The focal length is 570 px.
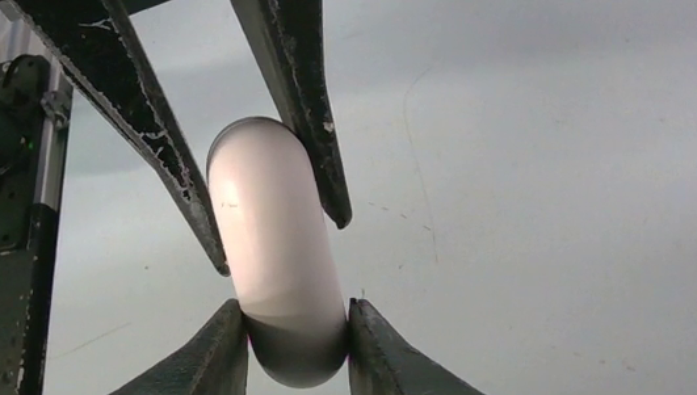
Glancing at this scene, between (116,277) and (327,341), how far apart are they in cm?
36.1

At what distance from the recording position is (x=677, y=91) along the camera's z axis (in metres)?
0.432

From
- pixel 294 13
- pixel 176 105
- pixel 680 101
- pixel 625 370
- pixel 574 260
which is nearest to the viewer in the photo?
pixel 294 13

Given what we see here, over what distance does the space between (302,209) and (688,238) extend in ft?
1.163

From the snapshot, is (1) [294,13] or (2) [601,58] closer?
(1) [294,13]

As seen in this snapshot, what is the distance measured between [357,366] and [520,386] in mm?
280

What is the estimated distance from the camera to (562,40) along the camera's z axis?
1.523 ft

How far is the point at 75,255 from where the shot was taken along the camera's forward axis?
45.0cm

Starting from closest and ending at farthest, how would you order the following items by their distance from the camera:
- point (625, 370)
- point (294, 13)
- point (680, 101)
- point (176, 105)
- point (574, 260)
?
point (294, 13)
point (625, 370)
point (574, 260)
point (680, 101)
point (176, 105)

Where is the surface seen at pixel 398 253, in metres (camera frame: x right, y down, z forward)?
(0.035, 0.041, 0.412)

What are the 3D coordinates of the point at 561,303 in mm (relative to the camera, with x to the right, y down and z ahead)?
(140, 71, 381)

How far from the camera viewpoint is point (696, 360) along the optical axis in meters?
0.356

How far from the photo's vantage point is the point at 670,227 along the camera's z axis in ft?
1.288

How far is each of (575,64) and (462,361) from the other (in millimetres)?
243

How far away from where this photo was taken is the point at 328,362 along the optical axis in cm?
12.9

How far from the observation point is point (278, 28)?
12.1cm

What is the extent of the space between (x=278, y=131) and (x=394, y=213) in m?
0.306

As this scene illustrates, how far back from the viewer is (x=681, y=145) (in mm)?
415

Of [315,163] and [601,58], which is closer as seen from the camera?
[315,163]

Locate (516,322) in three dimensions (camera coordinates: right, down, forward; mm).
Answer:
(111, 84, 380)

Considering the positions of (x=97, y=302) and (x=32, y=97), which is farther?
(x=32, y=97)

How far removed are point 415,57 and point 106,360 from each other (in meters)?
0.344

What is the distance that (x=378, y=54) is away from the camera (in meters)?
0.486
